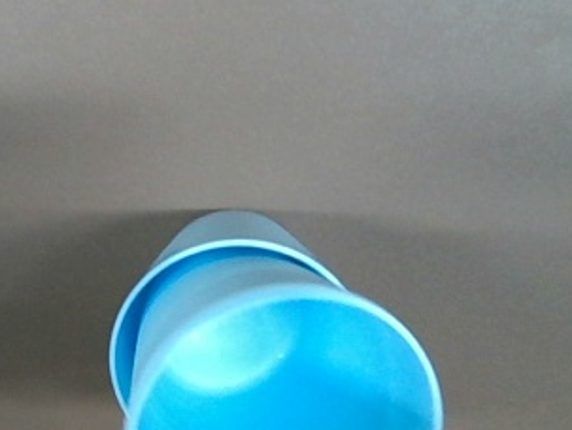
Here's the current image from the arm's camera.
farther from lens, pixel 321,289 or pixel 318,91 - pixel 318,91
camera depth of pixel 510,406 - 31.8 cm
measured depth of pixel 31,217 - 27.9 cm
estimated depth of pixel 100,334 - 29.2 cm
